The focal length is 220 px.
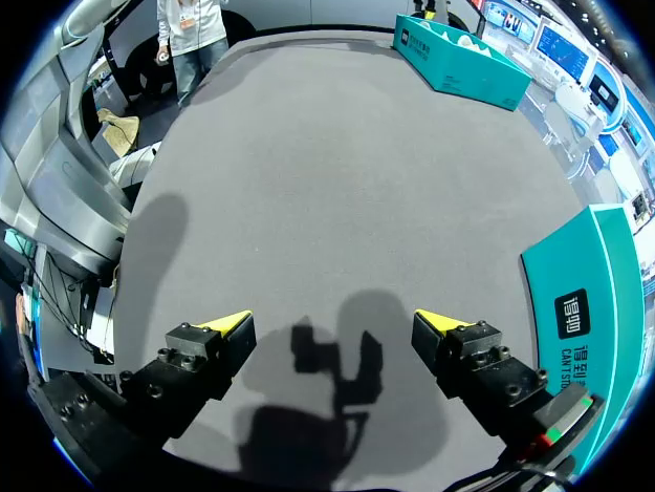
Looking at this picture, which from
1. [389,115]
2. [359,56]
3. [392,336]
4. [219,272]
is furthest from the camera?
[359,56]

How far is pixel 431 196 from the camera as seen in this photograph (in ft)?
0.880

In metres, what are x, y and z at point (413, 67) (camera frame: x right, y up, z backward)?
(0.239, 0.497, -0.439)

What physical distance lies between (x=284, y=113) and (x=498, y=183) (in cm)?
39.2

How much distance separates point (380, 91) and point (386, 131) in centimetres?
14.5

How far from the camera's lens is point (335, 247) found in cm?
24.5

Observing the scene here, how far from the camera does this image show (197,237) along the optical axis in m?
0.253

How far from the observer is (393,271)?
23.3 centimetres

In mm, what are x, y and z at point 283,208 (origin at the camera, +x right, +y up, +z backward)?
(-54, 46, -266)

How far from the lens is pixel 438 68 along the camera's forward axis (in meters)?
0.336

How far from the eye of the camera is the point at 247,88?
0.393 metres

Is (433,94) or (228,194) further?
(433,94)

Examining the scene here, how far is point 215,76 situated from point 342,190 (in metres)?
0.583

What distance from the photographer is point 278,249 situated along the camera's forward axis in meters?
0.246

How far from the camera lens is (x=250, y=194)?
0.275 meters

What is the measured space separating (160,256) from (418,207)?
352mm

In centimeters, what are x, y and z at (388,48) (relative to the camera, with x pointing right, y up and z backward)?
(20.1, 66.0, -50.6)

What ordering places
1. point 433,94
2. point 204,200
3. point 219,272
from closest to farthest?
point 219,272 < point 204,200 < point 433,94

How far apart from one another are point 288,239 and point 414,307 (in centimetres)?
15.8

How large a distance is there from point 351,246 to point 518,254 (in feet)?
0.809

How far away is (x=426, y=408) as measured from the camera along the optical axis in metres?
0.172

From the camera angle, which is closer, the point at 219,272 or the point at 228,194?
the point at 219,272

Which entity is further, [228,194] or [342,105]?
[342,105]
